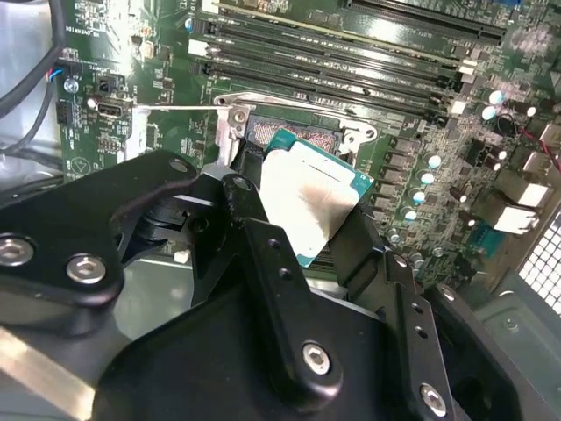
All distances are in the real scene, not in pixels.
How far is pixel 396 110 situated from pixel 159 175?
0.548 feet

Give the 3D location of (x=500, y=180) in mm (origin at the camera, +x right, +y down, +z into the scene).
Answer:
(150, -19, 234)

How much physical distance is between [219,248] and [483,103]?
0.198 meters

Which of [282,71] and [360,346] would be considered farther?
[282,71]

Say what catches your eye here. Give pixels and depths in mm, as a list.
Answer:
- cpu (306, 205): 149 mm

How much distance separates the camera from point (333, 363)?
0.065 metres

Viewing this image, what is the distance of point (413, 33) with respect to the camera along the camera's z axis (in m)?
0.195

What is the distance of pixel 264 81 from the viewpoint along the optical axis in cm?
20.3

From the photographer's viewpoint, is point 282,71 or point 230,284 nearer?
point 230,284

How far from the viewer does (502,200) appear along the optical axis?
0.225 metres

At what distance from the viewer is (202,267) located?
4.28 inches

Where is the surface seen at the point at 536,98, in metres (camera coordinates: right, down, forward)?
(0.161, -0.068, 0.214)

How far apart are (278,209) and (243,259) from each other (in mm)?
64

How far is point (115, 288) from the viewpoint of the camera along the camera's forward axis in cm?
6.3

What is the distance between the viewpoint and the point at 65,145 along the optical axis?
0.220 m

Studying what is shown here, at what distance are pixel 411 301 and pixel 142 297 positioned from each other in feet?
0.593

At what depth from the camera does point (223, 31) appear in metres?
0.188

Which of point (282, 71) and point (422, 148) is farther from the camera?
point (422, 148)
